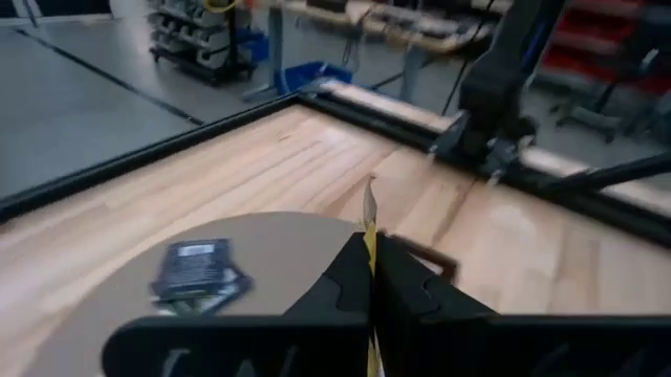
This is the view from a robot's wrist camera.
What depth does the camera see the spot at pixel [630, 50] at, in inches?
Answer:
It's roughly 109.6 in from the lens.
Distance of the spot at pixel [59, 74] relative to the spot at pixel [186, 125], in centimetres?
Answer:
Just about 139.5 cm.
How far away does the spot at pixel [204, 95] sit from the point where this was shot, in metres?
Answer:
Depth: 2.749 m.
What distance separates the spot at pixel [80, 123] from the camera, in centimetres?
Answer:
Approximately 217.5 cm.
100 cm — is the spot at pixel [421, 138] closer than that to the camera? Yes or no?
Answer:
Yes.
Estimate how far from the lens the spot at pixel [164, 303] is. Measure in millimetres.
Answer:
The camera is 309 mm from the spot at pixel [164, 303].
